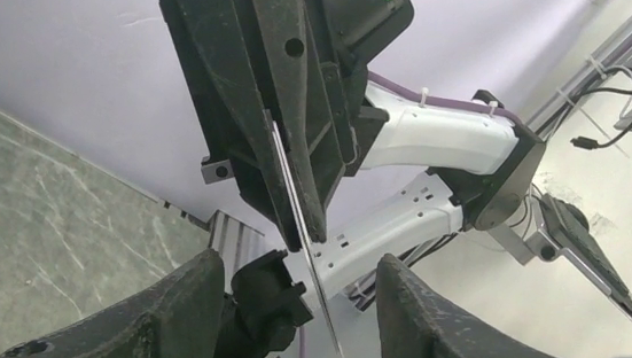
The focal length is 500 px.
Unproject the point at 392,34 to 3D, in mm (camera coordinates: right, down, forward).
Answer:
(52, -96, 337)

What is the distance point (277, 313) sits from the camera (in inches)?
19.80

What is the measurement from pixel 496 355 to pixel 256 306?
457mm

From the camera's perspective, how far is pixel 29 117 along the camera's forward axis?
28.56 inches

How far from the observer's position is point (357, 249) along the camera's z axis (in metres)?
0.514

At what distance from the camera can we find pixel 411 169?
808 mm

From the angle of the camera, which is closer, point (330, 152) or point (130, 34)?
point (330, 152)

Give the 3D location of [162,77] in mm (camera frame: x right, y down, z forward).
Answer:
(-218, -144, 711)

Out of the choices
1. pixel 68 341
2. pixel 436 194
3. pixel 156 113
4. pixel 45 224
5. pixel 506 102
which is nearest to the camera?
pixel 68 341

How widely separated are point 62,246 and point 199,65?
435mm

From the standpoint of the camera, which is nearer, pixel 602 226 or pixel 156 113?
pixel 156 113

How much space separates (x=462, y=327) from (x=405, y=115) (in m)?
0.336

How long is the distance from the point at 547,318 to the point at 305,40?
132.1cm

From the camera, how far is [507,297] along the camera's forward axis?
4.017ft

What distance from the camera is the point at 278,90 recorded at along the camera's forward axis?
19.7cm

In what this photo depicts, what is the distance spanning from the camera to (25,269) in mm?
506

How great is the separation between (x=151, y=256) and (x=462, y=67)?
20.98 inches

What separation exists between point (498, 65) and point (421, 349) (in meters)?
0.773

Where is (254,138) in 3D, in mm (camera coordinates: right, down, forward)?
(-24, -15, 190)

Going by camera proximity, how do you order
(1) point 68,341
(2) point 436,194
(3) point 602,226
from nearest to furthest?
1. (1) point 68,341
2. (2) point 436,194
3. (3) point 602,226

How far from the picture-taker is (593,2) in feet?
2.503

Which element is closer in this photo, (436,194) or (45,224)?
(436,194)

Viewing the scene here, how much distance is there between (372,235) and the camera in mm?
517
